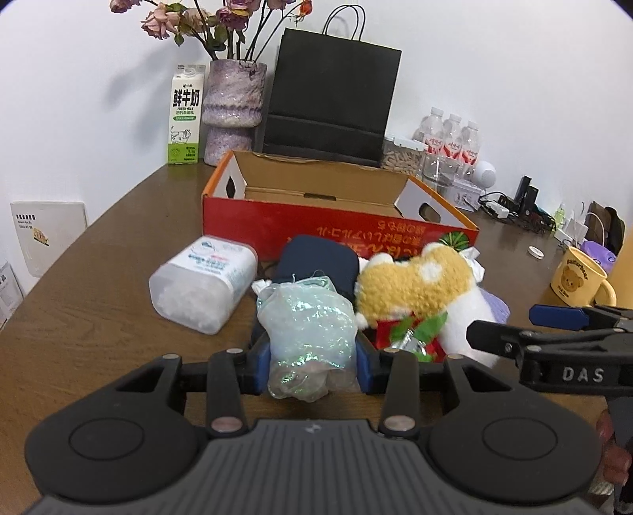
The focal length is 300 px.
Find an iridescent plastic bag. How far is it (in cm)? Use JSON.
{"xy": [308, 322], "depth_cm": 13.0}
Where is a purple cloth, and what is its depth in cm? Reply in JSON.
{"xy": [504, 313], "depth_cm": 25.7}
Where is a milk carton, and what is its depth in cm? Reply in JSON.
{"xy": [185, 113], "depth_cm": 53.9}
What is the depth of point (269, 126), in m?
0.564
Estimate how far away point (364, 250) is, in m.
0.323
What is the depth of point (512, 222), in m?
0.697
